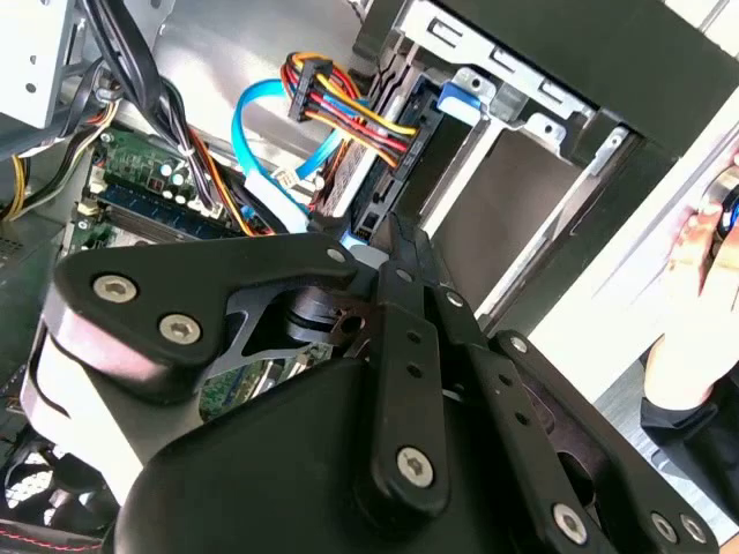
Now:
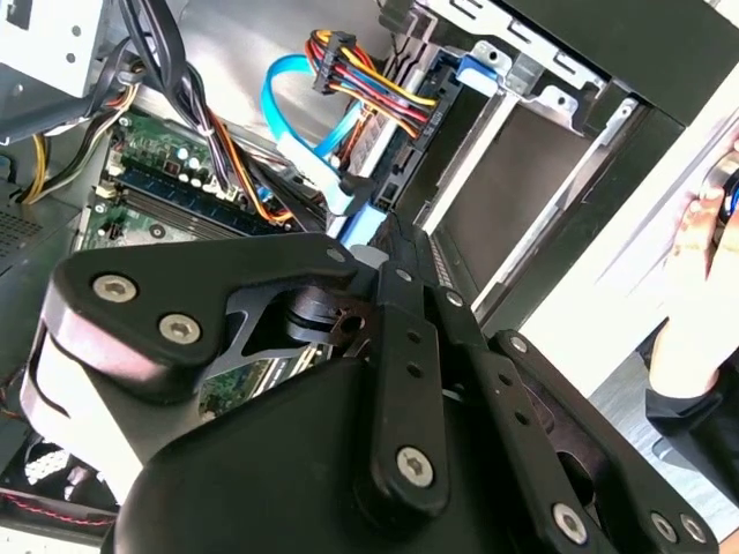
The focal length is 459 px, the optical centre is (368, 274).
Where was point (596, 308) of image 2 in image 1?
[592, 323]
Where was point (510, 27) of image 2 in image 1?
[492, 55]
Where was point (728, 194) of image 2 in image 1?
[726, 210]
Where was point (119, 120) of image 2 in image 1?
[101, 136]
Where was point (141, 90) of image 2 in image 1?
[123, 106]
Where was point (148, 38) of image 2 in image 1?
[120, 58]
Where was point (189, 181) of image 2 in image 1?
[174, 198]
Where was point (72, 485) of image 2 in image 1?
[54, 507]
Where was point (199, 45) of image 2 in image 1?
[182, 59]
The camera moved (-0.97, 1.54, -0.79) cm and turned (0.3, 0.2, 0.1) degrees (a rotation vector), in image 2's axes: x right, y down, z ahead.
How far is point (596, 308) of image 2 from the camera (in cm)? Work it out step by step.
Same point in image 1: (592, 323)
Lens distortion: small
With the camera's turn undone = (592, 323) rotated by (-0.3, -0.2, -0.1) degrees = (590, 325)
Parallax in y = 325 - 308 = 17 px
Pixels from centre = 325 - 274 = 51 px
Depth = (focal length * move down - pixels from centre * move ahead) / parallax = (459 * 1.54 - 51 * (-0.79)) / 17 = (706.86 - (-40.29)) / 17 = 747.15 / 17 = 43.9 cm
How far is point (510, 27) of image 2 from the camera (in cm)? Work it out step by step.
Same point in image 1: (492, 55)
Lens distortion: small
With the camera's turn undone = (492, 55) rotated by (-0.3, -0.2, -0.1) degrees = (490, 58)
Parallax in y = 58 - 27 = 31 px
Pixels from centre = 58 - 274 = -216 px
Depth = (focal length * move down - pixels from centre * move ahead) / parallax = (459 * 1.54 - (-216) * (-0.79)) / 31 = (706.86 - 170.64) / 31 = 536.22 / 31 = 17.3 cm
